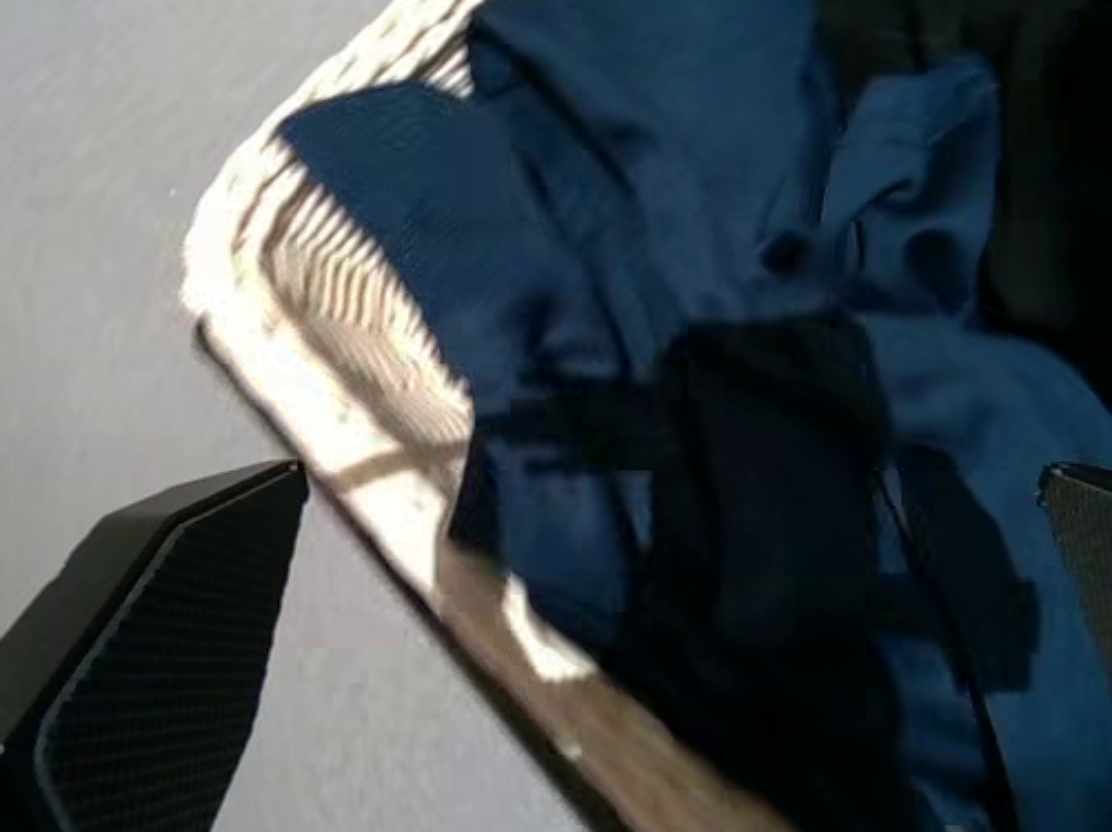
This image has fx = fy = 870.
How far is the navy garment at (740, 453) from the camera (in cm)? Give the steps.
Physical size ≈ 12.2 cm
Opposite edges: (505, 559), (1003, 336)
Size in the image = √((1003 - 505)² + (559 - 336)²) = 546 px
Depth = focal length · physical size / size in the image = 870 · 12.2 / 546 = 19.4 cm
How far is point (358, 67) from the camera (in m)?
0.21
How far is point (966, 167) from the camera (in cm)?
20.3
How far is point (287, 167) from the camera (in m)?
0.22
